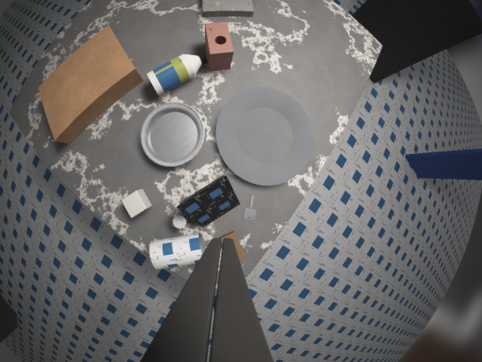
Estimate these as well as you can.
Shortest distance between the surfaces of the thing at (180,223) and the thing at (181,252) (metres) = 0.02 m
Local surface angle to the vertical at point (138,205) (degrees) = 89°
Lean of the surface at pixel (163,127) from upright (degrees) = 90°
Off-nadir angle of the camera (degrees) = 9°
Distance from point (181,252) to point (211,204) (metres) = 0.12 m
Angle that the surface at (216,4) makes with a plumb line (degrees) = 90°
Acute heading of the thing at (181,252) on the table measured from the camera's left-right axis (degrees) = 11°
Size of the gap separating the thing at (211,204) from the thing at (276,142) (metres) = 0.02 m
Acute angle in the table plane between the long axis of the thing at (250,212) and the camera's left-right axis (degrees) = 81°
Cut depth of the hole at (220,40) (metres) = 0.03 m
